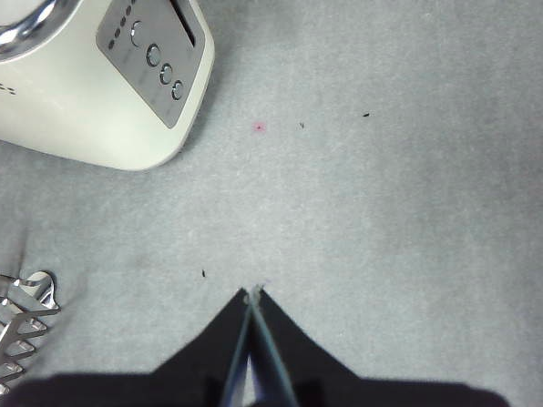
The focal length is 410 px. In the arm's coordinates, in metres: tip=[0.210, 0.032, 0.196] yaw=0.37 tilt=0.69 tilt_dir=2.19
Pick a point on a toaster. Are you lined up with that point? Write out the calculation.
Toaster: at (79, 100)
Where the gripper would land if lowered vertically: (305, 323)
Offset right in the image ~ -0.113 m
Offset up in the image ~ 0.116 m
Image right, in the arm's axes = (cos(yaw), sin(yaw)) = (cos(0.37), sin(0.37)) = (0.932, 0.362)
Image up, in the arm's axes = (-sin(yaw), cos(yaw)) = (-0.362, 0.932)
Move = offset right * image right + offset up * image up = -0.113 * (0.932, 0.362) + 0.116 * (-0.362, 0.932) = (-0.147, 0.067) m
Goal = tip + move = (0.210, 0.032) + (-0.147, 0.067) = (0.063, 0.099) m
Distance to move = sqrt((-0.147)**2 + 0.067**2) = 0.162 m
Lined up (within 0.02 m)? 0.162 >= 0.02, so no
